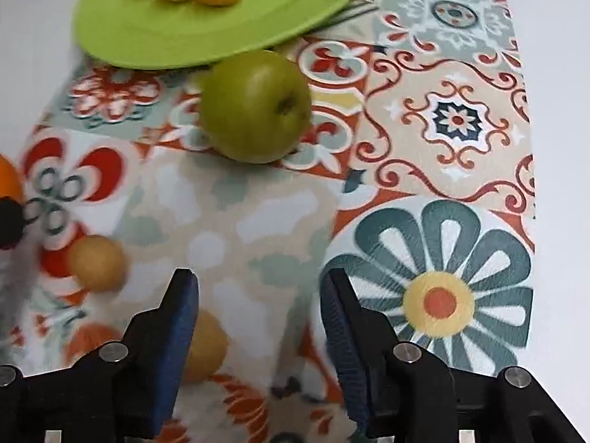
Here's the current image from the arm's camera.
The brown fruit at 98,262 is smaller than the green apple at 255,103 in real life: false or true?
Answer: True
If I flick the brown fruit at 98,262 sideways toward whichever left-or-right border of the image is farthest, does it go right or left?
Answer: Right
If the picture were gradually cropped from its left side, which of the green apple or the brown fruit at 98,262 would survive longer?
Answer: The green apple
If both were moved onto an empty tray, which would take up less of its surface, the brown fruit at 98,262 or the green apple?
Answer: The brown fruit
